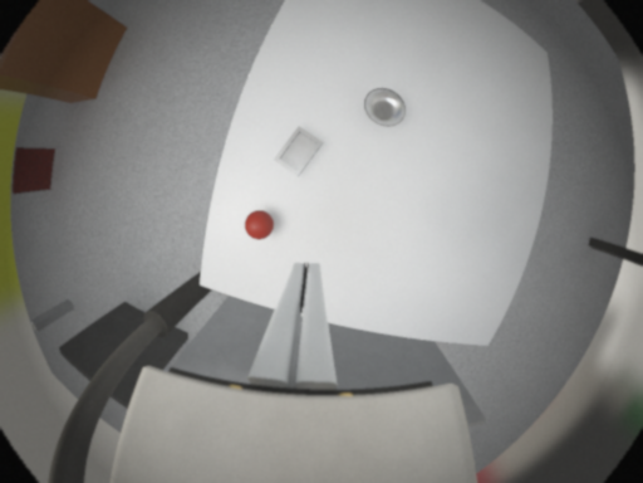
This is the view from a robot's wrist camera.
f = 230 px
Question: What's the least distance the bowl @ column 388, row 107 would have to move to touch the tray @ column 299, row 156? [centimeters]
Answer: 10 cm.

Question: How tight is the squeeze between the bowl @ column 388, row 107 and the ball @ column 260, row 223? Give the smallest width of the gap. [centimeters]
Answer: 27 cm.

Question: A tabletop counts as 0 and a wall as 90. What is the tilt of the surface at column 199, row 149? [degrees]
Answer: 0 degrees.

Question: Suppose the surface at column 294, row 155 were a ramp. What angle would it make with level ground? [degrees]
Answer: 1 degree.

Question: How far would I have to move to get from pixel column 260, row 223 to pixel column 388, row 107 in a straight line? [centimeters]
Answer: 34 cm.

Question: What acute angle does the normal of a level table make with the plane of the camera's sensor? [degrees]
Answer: 78 degrees.

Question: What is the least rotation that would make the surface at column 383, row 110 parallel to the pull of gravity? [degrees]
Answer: 90 degrees.

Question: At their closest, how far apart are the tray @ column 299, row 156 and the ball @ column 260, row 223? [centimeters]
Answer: 9 cm.

